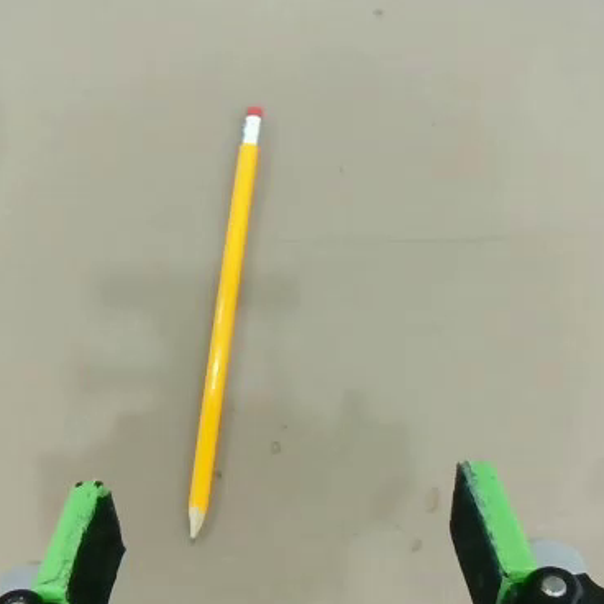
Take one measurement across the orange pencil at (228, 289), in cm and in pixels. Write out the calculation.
True size ≈ 18.2 cm
Edge pixels: (194, 539), (253, 108)
Size in pixels = √((253 − 194)² + (539 − 108)²) = 435 px
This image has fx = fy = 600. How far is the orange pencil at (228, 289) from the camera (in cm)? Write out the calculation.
Depth = focal length × true size ÷ size in pixels = 600 × 18.2 ÷ 435 = 25.1 cm
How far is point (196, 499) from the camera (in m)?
0.236
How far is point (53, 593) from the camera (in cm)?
9.6
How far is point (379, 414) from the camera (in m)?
0.255
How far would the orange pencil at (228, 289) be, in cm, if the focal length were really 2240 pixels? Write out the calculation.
Depth = focal length × true size ÷ size in pixels = 2240 × 18.2 ÷ 435 = 93.7 cm
